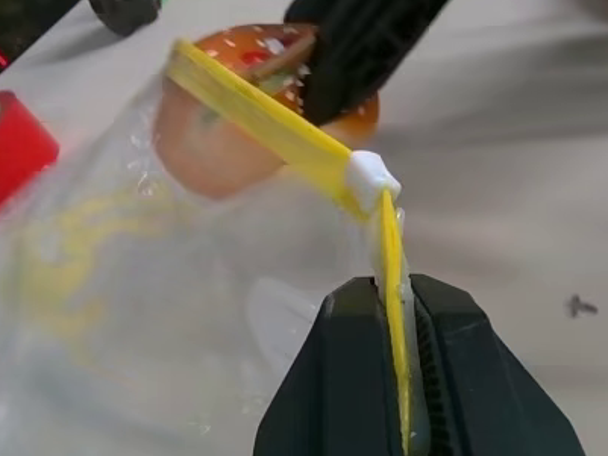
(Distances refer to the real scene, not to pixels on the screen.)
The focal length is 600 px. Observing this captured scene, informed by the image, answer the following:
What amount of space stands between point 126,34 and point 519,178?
0.44m

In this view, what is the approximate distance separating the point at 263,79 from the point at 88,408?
0.427 ft

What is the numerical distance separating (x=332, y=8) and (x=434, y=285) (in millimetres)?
126

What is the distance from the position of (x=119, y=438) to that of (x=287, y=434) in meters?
0.15

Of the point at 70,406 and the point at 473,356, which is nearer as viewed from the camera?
the point at 473,356

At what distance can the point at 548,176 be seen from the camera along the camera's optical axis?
20.3 cm

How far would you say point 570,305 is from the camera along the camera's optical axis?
0.17m

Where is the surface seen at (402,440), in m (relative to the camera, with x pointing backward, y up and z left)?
(-0.063, -0.023, -0.011)

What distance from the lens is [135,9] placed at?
53.3 centimetres

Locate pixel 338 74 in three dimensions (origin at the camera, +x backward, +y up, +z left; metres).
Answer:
(-0.190, 0.048, -0.011)

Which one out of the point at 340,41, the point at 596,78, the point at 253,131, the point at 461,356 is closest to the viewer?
the point at 461,356

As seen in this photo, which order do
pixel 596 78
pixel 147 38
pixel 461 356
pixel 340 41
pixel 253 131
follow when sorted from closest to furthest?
1. pixel 461 356
2. pixel 253 131
3. pixel 340 41
4. pixel 596 78
5. pixel 147 38

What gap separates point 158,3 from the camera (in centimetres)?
54.2

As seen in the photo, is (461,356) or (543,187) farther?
(543,187)

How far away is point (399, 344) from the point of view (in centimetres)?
7.9

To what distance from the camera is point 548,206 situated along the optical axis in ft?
0.64

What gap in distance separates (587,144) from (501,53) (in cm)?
8.3

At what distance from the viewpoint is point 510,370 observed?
69 mm

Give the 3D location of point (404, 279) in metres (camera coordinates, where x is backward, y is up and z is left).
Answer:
(-0.087, -0.008, -0.015)

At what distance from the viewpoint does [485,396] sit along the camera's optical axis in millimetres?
65

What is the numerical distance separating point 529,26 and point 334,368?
0.26 meters

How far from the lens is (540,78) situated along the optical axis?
0.25m
